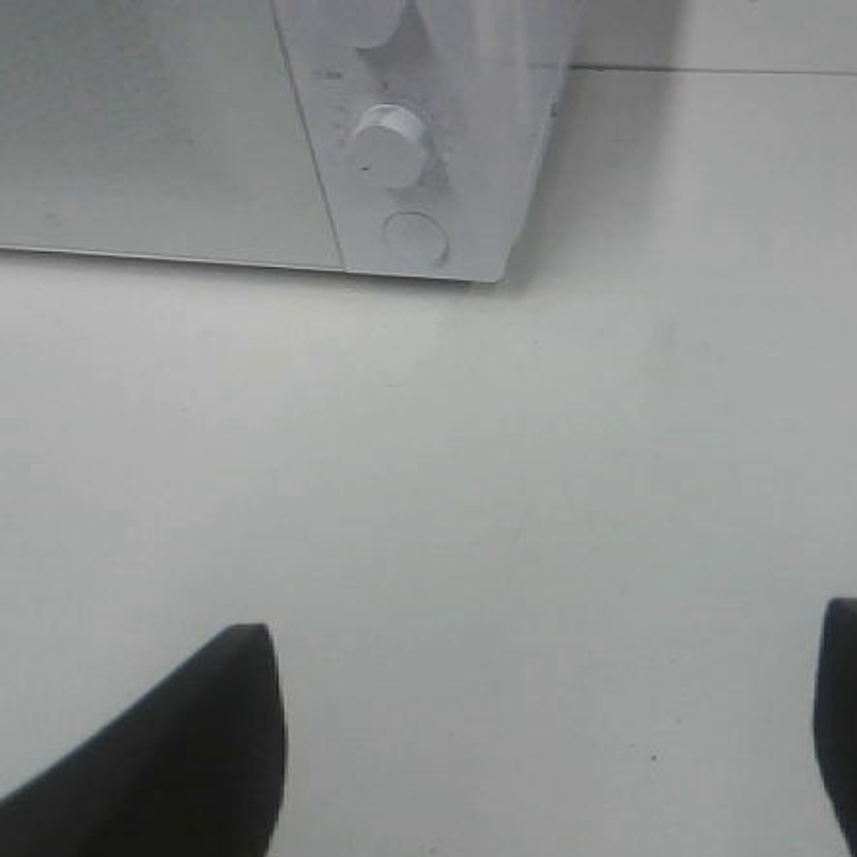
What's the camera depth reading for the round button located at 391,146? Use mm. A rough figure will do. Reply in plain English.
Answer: The round button located at 391,146 sits 464 mm from the camera.
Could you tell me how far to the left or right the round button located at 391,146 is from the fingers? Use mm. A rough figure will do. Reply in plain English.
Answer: For the fingers to line up with the round button located at 391,146, the hand should shift 57 mm to the left.
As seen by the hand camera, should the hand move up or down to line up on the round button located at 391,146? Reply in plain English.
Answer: In the wrist camera image, pointing straight at the round button located at 391,146 requires the gripper to move up.
